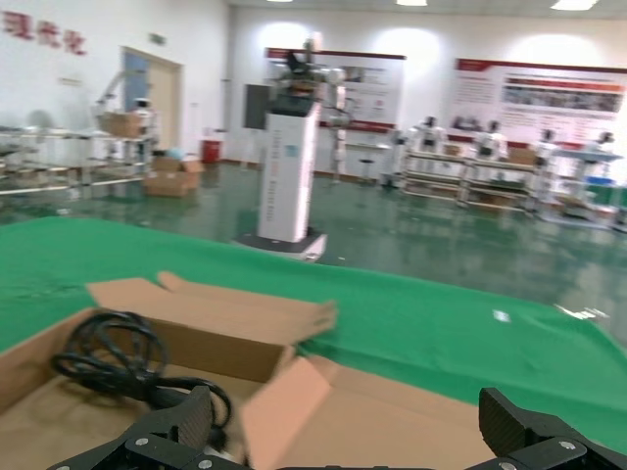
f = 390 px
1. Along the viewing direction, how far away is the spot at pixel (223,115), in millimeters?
7186
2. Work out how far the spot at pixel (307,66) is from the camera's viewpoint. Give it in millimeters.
2512
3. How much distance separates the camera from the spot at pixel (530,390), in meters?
0.462
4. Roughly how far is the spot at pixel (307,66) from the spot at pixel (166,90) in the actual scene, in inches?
172.9
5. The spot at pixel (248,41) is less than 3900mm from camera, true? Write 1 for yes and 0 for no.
0
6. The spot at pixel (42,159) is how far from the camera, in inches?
173.0
